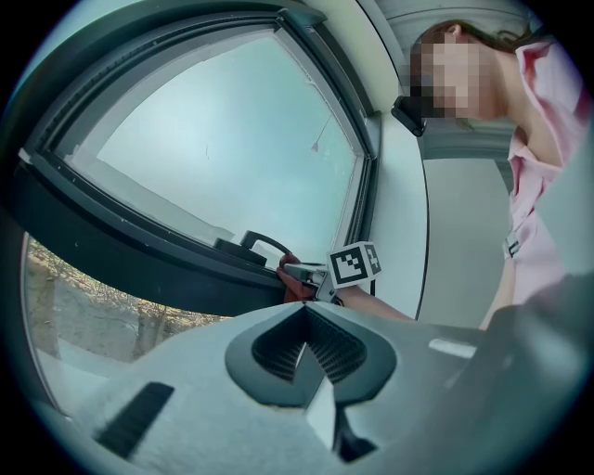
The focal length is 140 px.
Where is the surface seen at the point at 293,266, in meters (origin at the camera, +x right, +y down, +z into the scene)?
(-0.016, 0.069, 0.300)

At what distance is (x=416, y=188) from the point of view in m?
0.550

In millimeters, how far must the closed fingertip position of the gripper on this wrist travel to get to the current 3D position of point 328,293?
141

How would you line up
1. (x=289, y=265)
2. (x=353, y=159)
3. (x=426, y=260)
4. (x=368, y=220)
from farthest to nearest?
(x=353, y=159) → (x=368, y=220) → (x=426, y=260) → (x=289, y=265)

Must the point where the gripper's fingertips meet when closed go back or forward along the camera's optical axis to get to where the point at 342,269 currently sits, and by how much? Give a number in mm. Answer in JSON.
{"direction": "forward", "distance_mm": 112}

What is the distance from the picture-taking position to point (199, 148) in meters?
0.215

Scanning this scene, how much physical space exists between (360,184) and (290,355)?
74.6 cm

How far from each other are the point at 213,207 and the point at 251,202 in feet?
0.289

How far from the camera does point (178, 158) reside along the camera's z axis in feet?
0.628

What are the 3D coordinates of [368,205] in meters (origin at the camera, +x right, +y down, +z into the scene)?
(0.331, -0.145, 0.638)

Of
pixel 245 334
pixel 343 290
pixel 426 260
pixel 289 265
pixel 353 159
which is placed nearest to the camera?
pixel 245 334

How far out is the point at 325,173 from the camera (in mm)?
526

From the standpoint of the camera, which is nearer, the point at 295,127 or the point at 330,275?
the point at 330,275

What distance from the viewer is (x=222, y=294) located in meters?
0.212

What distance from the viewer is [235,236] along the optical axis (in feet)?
0.948

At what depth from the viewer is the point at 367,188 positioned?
65.0 centimetres

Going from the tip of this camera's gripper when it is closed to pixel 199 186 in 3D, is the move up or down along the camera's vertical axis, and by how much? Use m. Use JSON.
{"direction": "up", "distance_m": 0.148}

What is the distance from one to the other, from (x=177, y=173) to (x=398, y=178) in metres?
0.881

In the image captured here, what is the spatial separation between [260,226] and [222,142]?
0.698ft

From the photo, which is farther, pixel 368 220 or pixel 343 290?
pixel 368 220

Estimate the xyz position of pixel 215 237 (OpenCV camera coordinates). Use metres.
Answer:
(-0.173, 0.006, 0.259)

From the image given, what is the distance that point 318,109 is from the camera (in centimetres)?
46.8

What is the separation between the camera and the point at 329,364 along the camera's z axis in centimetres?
7.8

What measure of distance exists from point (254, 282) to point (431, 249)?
61.8cm

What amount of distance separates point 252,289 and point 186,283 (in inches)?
4.78

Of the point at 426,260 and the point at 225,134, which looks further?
the point at 426,260

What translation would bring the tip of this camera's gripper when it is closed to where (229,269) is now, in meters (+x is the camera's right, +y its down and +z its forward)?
(-0.122, 0.002, 0.097)
